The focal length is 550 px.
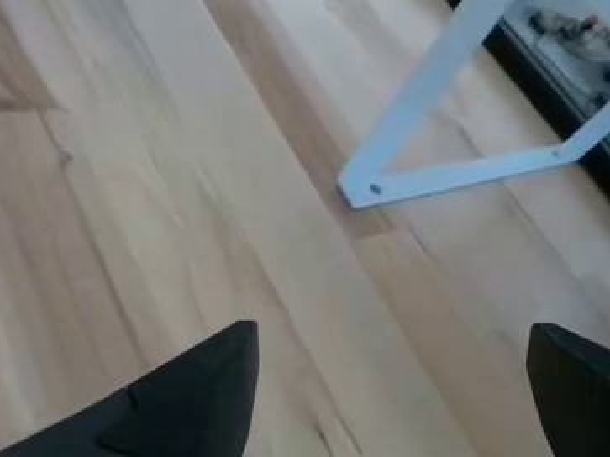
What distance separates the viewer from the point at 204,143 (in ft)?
0.776

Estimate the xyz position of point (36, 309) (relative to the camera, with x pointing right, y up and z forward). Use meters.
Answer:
(-0.080, -0.024, 0.167)

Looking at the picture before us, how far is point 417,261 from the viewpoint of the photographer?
24.6cm

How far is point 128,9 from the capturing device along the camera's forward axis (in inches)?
10.65

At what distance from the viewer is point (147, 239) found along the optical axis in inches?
7.77

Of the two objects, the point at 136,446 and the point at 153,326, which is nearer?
the point at 136,446

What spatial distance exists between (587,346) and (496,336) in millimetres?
156

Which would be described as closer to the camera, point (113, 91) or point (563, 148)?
point (113, 91)

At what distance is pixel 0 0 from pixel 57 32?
25 millimetres

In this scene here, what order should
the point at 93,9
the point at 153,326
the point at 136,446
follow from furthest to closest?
1. the point at 93,9
2. the point at 153,326
3. the point at 136,446

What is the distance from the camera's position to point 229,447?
0.088 meters

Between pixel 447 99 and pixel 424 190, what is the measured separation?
0.321 feet

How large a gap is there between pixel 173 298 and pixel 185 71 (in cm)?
12.0

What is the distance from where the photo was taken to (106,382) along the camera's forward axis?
0.162m

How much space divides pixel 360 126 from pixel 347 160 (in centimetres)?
3.0

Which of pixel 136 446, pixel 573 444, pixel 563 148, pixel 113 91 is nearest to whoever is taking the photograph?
pixel 136 446

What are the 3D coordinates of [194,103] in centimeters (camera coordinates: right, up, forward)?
(-4.9, 5.5, 24.9)

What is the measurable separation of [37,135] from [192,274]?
7.6cm

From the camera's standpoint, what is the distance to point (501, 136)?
0.347 metres

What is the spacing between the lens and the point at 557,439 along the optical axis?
0.089 m

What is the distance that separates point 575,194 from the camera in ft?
1.128

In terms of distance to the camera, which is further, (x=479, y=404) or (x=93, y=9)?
(x=93, y=9)

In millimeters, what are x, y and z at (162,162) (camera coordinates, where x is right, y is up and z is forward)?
(-56, 26, 221)
